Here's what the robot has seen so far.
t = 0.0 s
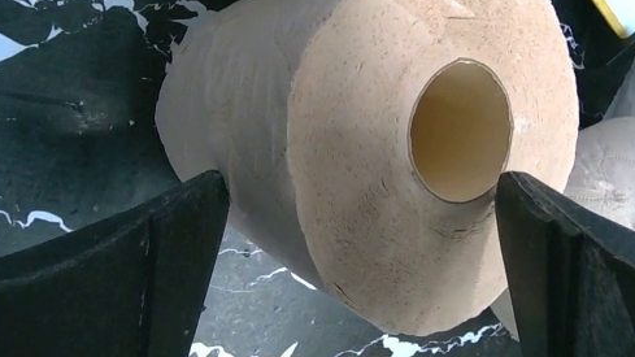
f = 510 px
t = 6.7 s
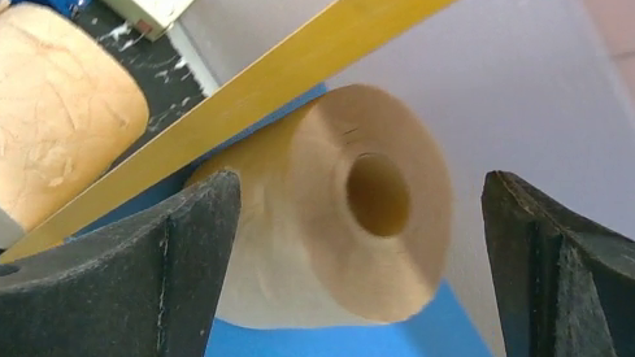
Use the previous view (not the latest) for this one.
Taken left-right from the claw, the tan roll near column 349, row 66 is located 1 millimeter left.
